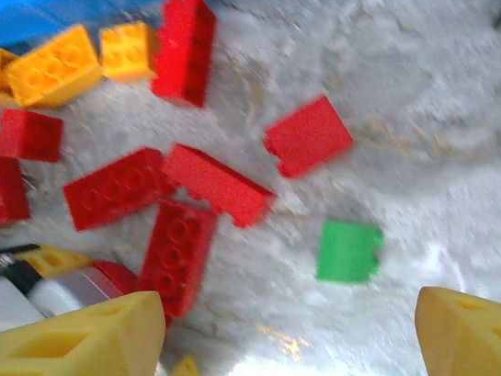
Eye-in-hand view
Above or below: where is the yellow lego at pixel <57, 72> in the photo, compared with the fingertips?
Above.
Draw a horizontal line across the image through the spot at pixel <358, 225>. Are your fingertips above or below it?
Below.
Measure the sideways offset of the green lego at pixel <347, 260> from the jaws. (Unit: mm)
Right by 31 mm.
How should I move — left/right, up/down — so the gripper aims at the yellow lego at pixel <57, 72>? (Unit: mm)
Left by 155 mm; up by 30 mm.
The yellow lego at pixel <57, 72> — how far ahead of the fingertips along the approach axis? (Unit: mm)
178 mm.
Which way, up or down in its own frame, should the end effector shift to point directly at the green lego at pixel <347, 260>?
Down.
